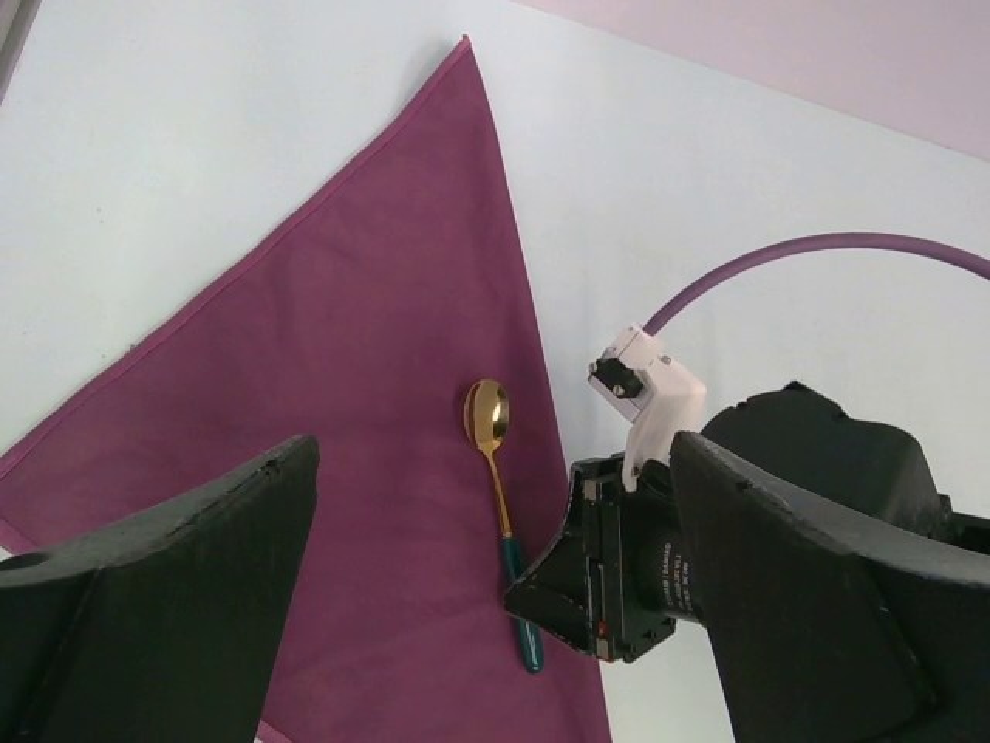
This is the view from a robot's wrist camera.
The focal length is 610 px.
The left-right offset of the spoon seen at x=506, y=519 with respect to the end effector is 0.6 cm right.
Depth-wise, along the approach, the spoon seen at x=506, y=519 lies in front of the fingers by 9.8 cm.
